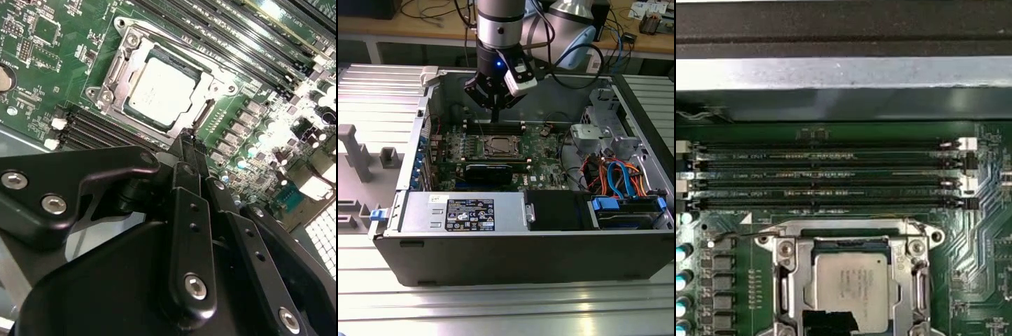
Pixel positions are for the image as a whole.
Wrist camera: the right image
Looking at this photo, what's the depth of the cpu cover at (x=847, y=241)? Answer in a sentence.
The distance between the lens and the cpu cover at (x=847, y=241) is 23.7 centimetres.
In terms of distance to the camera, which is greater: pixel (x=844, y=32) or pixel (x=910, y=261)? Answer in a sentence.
Between pixel (x=844, y=32) and pixel (x=910, y=261), the object deeper in the scene is pixel (x=910, y=261).
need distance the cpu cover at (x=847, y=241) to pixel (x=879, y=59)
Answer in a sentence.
Measured point to point, the cpu cover at (x=847, y=241) and pixel (x=879, y=59) are 15.8 centimetres apart.
